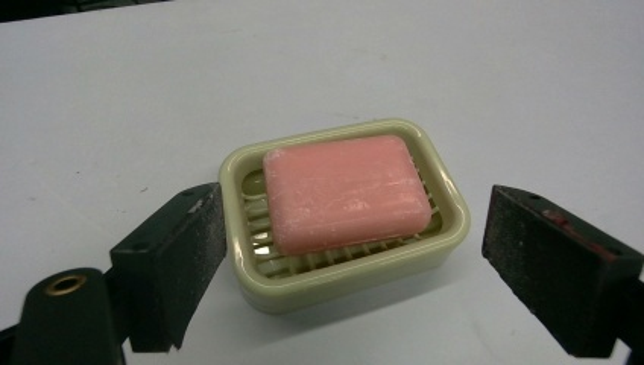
<question>Estimate the offset from the camera to the pink soap bar in millimetres, expressed along x forward, y left, z up.</question>
<answer>[155, -12, -7]</answer>
